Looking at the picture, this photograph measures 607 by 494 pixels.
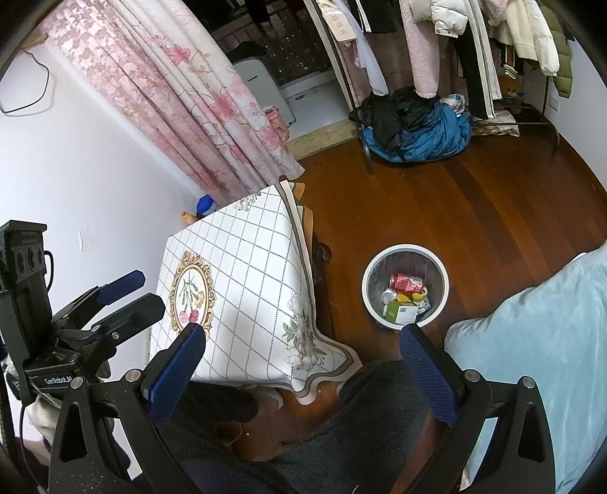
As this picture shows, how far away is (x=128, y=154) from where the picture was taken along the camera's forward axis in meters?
0.997

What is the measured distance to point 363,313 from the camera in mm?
856

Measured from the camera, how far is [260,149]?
1211mm

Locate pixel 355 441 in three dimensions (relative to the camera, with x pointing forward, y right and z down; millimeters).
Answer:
(267, 80, 274)

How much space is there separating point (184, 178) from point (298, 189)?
107.1 cm

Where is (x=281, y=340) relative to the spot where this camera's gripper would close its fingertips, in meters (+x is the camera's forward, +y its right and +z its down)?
(0.352, -0.044, 0.137)

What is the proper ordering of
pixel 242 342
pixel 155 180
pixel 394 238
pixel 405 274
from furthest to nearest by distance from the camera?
pixel 155 180, pixel 394 238, pixel 405 274, pixel 242 342

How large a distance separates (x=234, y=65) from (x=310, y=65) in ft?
3.834

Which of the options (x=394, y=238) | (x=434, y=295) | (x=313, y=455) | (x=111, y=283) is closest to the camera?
(x=111, y=283)

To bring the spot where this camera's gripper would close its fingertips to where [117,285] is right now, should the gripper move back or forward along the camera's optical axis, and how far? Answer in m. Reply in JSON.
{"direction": "forward", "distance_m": 0.046}

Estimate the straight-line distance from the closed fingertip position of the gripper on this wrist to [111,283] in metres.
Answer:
0.194

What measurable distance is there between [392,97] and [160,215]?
142.7 centimetres

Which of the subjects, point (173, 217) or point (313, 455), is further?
point (173, 217)

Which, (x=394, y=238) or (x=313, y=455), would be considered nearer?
(x=313, y=455)

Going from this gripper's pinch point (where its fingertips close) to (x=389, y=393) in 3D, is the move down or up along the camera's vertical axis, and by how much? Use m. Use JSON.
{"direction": "down", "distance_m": 0.166}

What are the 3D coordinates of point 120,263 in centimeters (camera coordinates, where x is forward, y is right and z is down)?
(86.6, -85.4, 2.4)

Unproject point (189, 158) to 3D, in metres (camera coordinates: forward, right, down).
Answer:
(1.068, -0.600, -0.533)

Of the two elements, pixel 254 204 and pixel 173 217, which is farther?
pixel 173 217

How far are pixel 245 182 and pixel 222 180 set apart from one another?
14.9cm

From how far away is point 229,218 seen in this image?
74.9 centimetres

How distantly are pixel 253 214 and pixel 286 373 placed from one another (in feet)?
1.527

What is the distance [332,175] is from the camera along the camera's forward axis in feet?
4.119

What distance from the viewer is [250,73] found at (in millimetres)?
1293

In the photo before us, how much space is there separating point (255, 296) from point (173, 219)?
1.050m

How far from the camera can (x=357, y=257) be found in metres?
0.973

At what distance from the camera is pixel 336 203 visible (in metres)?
1.151

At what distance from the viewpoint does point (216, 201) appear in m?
1.368
